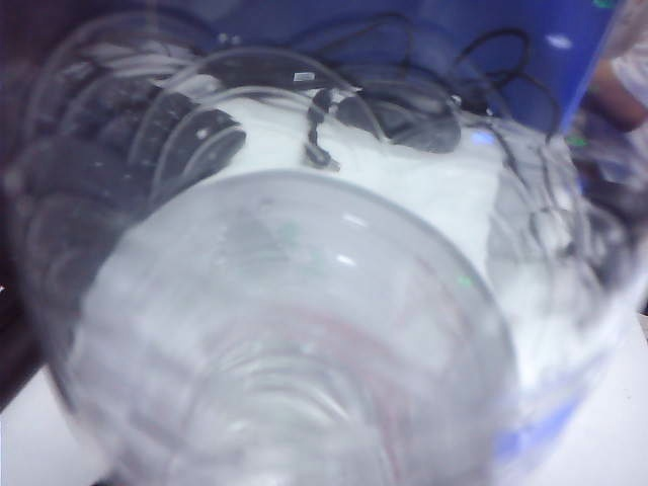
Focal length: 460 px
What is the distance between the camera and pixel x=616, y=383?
28.7 centimeters
